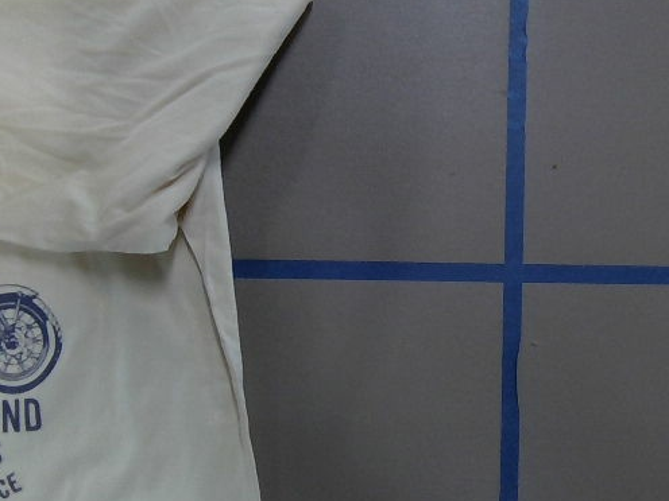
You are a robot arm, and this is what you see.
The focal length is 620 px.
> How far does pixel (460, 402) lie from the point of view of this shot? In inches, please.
approx. 12.8 inches
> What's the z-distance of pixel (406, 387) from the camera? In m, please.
approx. 0.326 meters
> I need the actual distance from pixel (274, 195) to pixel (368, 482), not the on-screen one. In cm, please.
approx. 15.9 centimeters
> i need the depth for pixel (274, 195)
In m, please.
approx. 0.331 meters
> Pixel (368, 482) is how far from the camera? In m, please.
approx. 0.324 meters
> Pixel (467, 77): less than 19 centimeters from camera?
no
